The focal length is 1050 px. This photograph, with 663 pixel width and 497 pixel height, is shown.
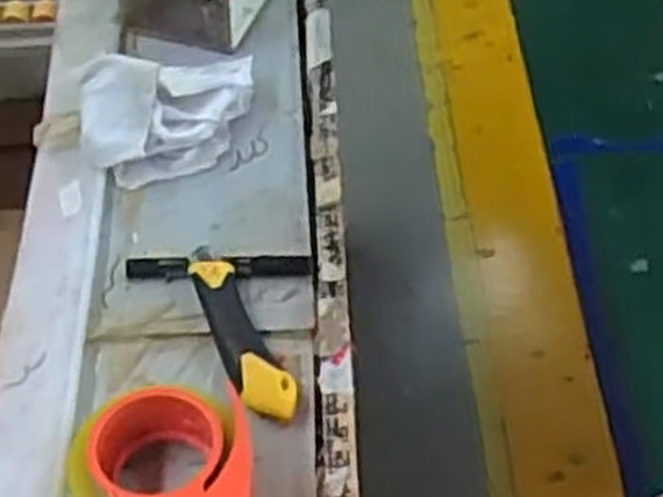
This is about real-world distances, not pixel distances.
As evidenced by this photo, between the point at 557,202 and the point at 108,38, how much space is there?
1.177m

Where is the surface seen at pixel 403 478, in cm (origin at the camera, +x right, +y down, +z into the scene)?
(10.0, 33.0, 148.5)

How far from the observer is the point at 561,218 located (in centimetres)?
193.0

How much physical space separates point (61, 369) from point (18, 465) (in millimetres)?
77

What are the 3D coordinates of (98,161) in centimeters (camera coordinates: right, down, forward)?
(-18.2, -6.7, 80.8)

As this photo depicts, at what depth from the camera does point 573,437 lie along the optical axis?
1.596 m

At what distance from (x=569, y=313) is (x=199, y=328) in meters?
1.148

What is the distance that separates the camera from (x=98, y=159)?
80.8cm

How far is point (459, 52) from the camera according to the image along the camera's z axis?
222.7cm

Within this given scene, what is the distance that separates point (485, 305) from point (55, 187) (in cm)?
109.0

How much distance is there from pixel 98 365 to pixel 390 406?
1.110 metres

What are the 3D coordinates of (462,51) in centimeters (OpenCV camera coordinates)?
(26.2, -40.2, 223.3)

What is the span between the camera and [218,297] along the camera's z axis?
0.730 m

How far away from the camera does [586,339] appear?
5.686 ft

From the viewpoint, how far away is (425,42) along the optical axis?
219.5 centimetres

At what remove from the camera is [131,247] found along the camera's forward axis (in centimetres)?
77.9

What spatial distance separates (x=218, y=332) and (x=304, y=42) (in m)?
0.307

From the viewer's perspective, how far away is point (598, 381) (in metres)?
1.668
